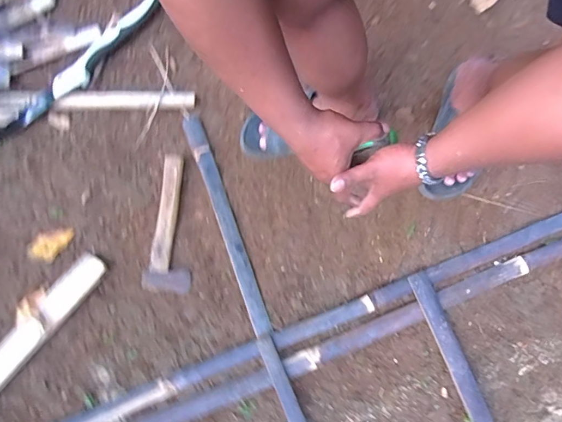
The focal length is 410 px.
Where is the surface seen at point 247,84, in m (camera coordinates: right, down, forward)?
(-0.034, -0.127, 0.436)

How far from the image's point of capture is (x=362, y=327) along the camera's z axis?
78.1 centimetres

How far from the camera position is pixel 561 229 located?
2.684ft

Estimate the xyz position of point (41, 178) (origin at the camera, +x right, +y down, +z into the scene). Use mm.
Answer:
(-495, -66, 887)

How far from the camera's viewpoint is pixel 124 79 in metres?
0.934

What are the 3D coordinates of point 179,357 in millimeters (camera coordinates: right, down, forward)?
(-193, 281, 776)

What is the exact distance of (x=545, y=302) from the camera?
78.5 cm

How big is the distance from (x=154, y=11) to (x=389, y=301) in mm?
792

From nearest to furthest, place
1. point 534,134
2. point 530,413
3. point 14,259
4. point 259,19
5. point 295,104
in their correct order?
point 534,134
point 259,19
point 295,104
point 530,413
point 14,259

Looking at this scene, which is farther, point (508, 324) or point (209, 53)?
point (508, 324)

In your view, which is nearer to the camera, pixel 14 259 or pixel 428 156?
pixel 428 156

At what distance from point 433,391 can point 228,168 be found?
60.2 cm

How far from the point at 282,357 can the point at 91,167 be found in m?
0.557

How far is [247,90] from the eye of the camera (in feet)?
1.453

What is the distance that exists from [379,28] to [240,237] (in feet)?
1.875

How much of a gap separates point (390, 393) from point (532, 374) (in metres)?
0.278

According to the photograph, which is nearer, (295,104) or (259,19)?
(259,19)

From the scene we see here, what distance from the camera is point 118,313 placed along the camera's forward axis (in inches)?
31.80

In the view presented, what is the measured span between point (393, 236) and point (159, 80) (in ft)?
1.983

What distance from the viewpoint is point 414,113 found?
2.943ft

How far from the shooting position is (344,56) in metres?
0.593

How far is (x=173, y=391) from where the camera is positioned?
2.472ft

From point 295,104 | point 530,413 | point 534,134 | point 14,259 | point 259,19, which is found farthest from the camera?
point 14,259
